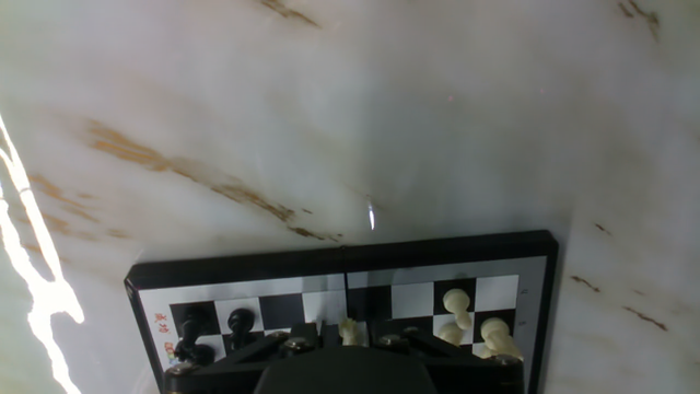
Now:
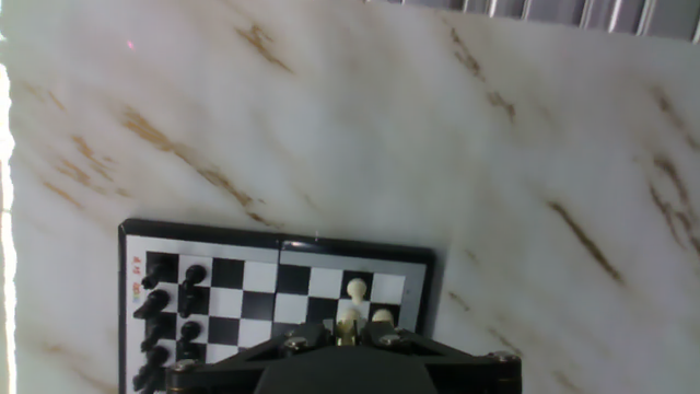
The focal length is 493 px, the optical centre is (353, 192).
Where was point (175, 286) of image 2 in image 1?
[218, 337]
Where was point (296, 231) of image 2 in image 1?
[362, 240]
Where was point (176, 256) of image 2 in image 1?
[210, 304]
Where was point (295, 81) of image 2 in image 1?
[326, 36]
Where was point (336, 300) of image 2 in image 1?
[430, 318]
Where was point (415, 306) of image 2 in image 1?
[534, 307]
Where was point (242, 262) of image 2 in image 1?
[298, 295]
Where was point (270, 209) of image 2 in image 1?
[321, 219]
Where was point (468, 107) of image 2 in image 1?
[592, 25]
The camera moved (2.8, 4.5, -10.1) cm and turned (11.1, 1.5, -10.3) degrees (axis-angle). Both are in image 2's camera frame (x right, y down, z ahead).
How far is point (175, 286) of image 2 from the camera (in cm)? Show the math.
In image 1: (218, 337)
Lens distortion: small
Without the rotation = (218, 337) rotated by (-11.1, -1.5, 10.3) degrees = (158, 419)
Shift in y = 419 − 286 = 133 px
Pixels from centre = 419 − 192 = 227 px
Depth = (focal length × move down − pixels from centre × move ahead) / shift = (493 × 4.5 − 227 × (-10.1)) / 133 = (2218.5 − (-2292.7)) / 133 = 4511.2 / 133 = 33.9 cm
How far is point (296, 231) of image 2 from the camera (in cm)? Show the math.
In image 1: (362, 240)
Lens distortion: small
Without the rotation = (362, 240) rotated by (-11.1, -1.5, 10.3) degrees = (331, 339)
Shift in y = 339 − 231 = 108 px
Pixels from centre = 339 − 192 = 147 px
Depth = (focal length × move down − pixels from centre × move ahead) / shift = (493 × 4.5 − 147 × (-10.1)) / 108 = (2218.5 − (-1484.7)) / 108 = 3703.2 / 108 = 34.3 cm
